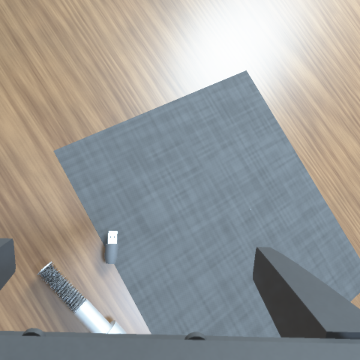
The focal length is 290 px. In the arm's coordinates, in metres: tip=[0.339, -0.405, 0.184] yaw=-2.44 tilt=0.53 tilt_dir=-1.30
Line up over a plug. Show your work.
Plug: at (111, 248)
Where the gripper would land: (105, 254)
Offset right in the image ≈ 0.004 m
Offset up in the image ≈ 0.005 m
Image right, in the arm's axes = (cos(yaw), sin(yaw)) = (cos(-2.44), sin(-2.44)) = (-0.764, -0.645)
Image up, in the arm's axes = (-sin(yaw), cos(yaw)) = (0.645, -0.764)
Move = offset right × image right + offset up × image up = 0.004 × (-0.764, -0.645) + 0.005 × (0.645, -0.764) = (0.000, -0.006) m
Goal = tip + move = (0.339, -0.405) + (0.000, -0.006) = (0.339, -0.411) m
Length of the move = √(0.000² + (-0.006)²) = 0.006 m
Already lined up (within 0.02 m)? 0.006 < 0.02, so yes
